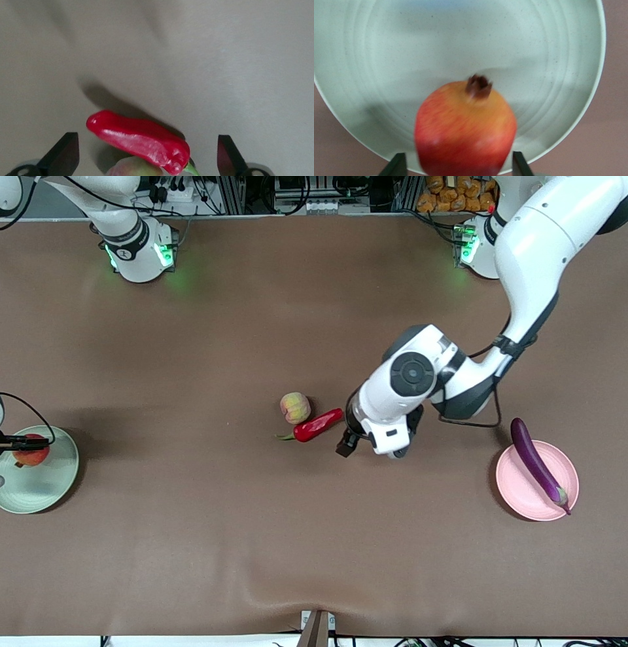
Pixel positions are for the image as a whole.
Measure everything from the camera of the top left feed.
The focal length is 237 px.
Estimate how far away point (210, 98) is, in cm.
27.6
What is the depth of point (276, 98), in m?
0.28
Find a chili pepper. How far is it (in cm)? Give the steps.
Location: (140, 138)
Endpoints: (142, 158), (161, 125)
Apparent size = sqrt((161 - 142)**2 + (158 - 125)**2) = 38 px
Actual size ~ 4.1 cm
Distance from the camera = focal length * actual size / apparent size = 237 * 4.1 / 38 = 25.6 cm
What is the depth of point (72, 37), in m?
0.25
